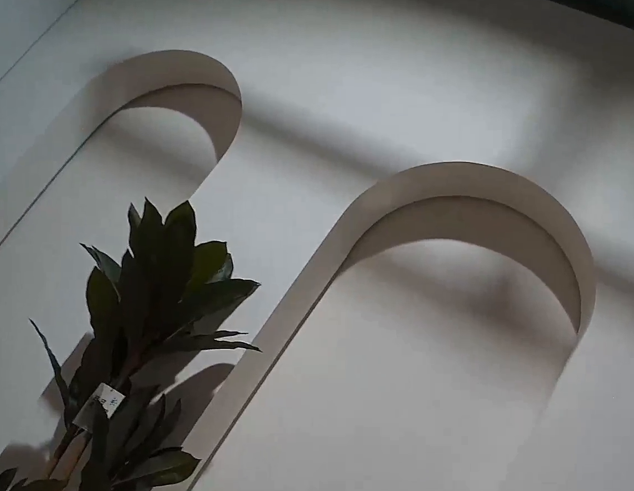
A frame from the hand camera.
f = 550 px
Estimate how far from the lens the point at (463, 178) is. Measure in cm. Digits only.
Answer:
175
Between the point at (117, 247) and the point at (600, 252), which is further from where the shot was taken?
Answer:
point at (117, 247)
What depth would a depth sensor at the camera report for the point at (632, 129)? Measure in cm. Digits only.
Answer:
163
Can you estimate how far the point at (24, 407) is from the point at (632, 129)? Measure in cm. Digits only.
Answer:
219
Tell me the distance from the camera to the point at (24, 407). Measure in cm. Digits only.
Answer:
180
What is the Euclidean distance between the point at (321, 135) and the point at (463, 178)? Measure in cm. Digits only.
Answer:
49
